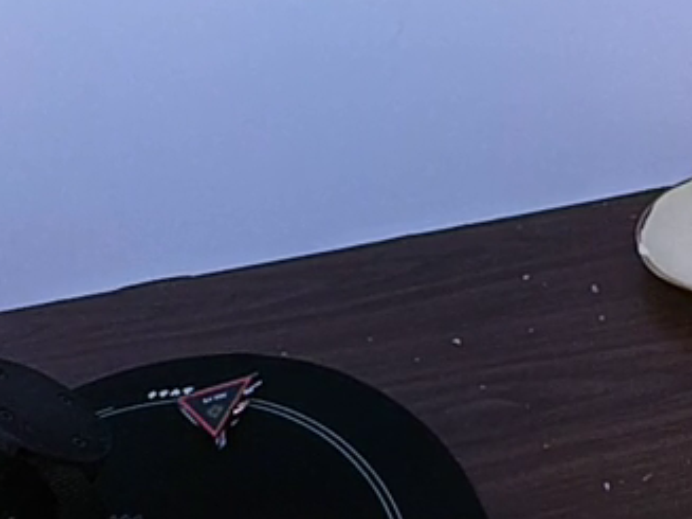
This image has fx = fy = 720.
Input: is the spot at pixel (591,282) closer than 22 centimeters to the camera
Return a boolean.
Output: False
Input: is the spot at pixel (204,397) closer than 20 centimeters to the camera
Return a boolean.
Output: False
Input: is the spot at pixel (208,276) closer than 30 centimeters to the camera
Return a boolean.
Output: False
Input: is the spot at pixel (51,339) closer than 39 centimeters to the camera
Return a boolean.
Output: False
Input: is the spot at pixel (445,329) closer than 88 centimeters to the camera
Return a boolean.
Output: True
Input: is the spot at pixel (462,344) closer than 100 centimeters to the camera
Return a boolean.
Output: True
